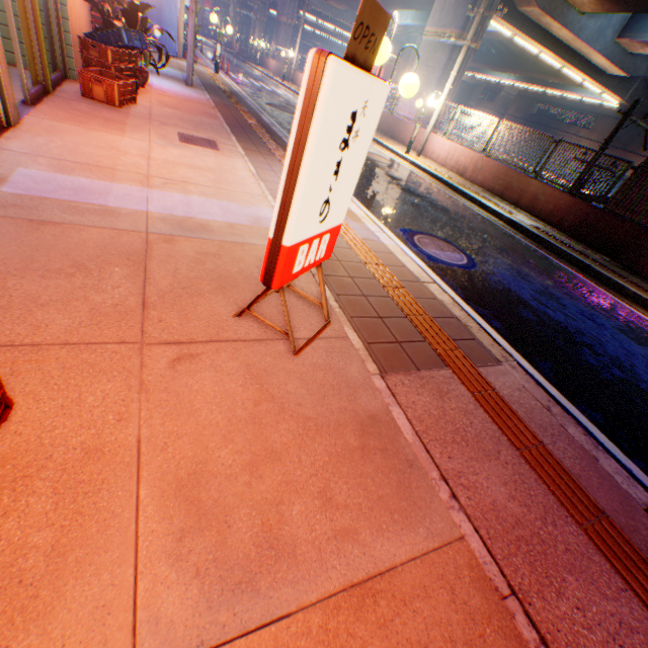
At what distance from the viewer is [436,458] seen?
79.5 inches

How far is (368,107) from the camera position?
5.97 feet

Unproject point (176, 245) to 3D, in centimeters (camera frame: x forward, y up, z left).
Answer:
(300, 73, 137)

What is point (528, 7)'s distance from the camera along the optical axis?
51.9 feet

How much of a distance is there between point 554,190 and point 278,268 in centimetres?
1207

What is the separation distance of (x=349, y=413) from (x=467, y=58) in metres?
20.9

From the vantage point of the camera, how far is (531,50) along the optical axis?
18797mm

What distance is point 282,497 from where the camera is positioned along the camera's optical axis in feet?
5.13

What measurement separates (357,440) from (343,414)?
0.19 m

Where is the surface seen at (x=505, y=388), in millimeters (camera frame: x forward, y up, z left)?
(2828, -561, -1586)

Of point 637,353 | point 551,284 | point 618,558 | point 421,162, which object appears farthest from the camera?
point 421,162

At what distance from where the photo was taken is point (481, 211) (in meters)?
10.3

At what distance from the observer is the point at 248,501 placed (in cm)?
150

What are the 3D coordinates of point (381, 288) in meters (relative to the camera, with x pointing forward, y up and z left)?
(3.59, 0.40, -0.63)

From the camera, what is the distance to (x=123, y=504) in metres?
1.35

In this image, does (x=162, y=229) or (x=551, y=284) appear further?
(x=551, y=284)

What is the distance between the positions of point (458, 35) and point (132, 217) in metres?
19.8

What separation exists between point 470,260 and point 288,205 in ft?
17.2

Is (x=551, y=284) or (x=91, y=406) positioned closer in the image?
(x=91, y=406)

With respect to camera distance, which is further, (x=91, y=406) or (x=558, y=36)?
(x=558, y=36)

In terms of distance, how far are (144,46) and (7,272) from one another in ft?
23.0

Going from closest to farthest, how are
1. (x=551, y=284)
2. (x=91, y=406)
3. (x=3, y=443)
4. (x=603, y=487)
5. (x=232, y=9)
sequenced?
(x=3, y=443) < (x=91, y=406) < (x=603, y=487) < (x=551, y=284) < (x=232, y=9)

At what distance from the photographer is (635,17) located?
17.1 metres
